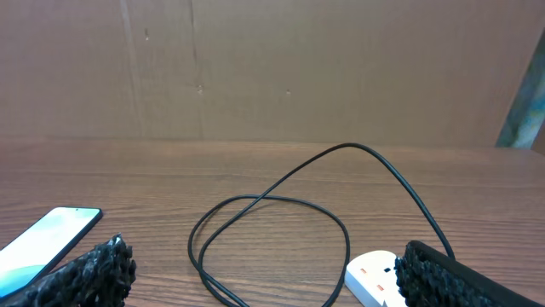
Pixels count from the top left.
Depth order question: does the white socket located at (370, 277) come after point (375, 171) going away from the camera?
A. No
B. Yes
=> A
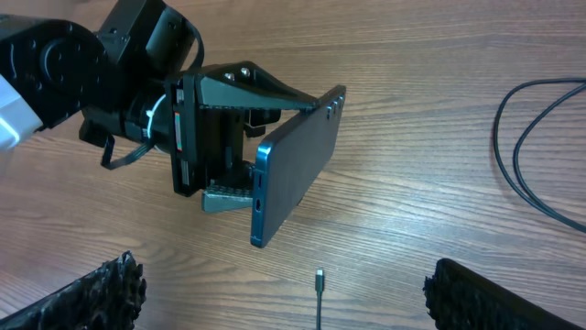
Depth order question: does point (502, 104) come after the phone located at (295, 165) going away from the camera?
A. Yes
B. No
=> A
